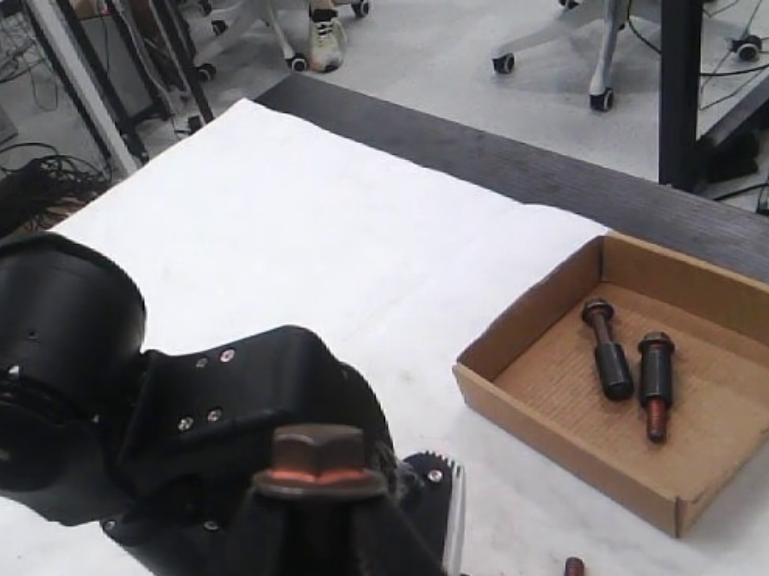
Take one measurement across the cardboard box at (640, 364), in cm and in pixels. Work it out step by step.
Real size ≈ 15.8 cm
Edges: (570, 473), (706, 263)
Size in the image = √((706 − 570)² + (473 − 263)²) = 250 px
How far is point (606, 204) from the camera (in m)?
0.593
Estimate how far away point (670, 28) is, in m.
1.357
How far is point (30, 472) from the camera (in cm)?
24.2
